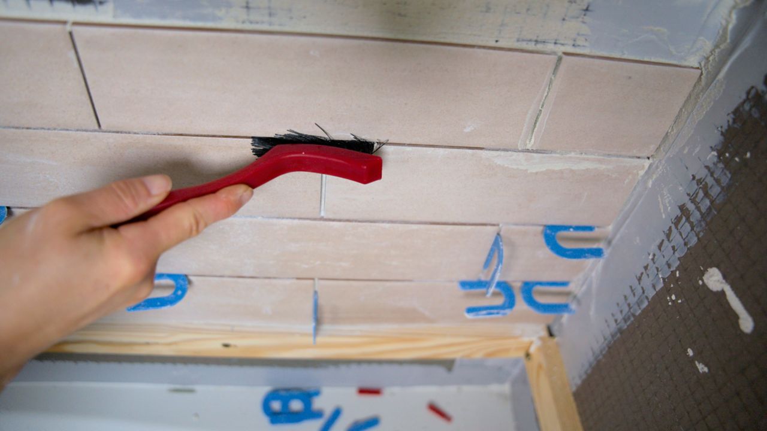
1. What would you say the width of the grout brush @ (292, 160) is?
about 22 millimetres
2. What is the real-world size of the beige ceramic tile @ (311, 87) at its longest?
about 275 millimetres
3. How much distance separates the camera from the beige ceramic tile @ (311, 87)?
about 331 millimetres
